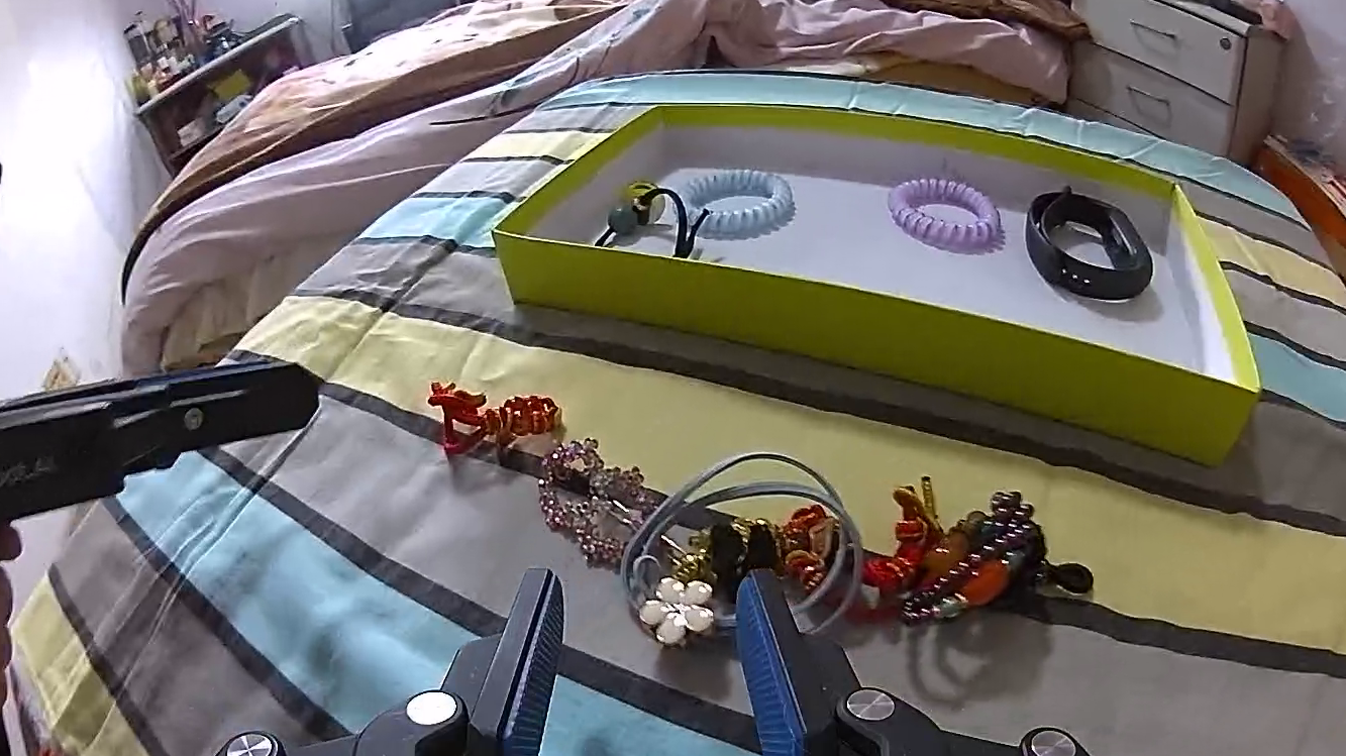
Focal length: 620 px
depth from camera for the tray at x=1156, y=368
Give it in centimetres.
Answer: 13.0 centimetres
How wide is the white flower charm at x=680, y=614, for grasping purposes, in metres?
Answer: 0.017 metres
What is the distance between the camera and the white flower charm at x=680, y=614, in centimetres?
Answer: 13.5 centimetres
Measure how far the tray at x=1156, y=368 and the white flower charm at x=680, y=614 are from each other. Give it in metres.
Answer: 0.148 metres
